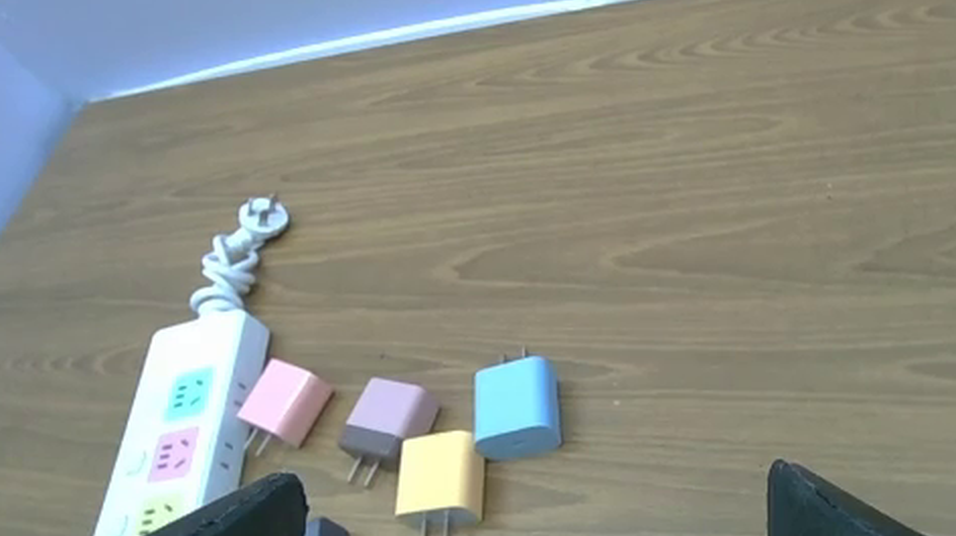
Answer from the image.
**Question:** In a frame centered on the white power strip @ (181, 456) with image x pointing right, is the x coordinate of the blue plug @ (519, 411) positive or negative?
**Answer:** positive

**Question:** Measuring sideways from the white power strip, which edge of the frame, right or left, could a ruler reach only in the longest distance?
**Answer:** right

